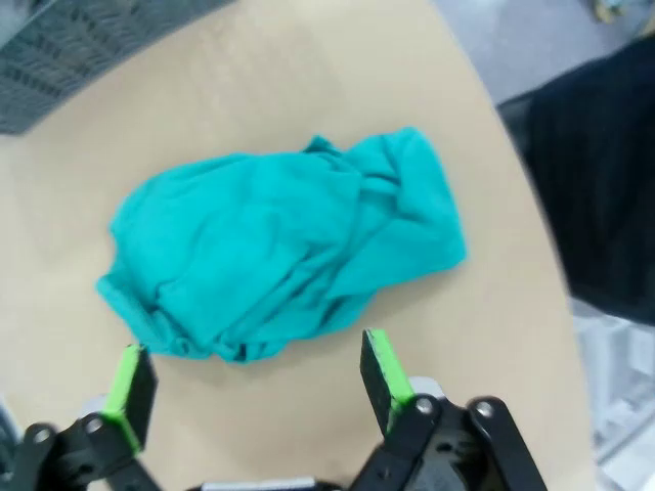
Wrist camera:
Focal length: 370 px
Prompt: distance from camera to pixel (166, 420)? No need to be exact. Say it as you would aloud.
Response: twenty-nine centimetres

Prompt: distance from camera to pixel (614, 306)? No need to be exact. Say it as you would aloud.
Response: thirty-three centimetres

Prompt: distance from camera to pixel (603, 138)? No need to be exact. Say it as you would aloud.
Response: twenty-seven centimetres

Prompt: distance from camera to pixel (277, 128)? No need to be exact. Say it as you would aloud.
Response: twenty-eight centimetres

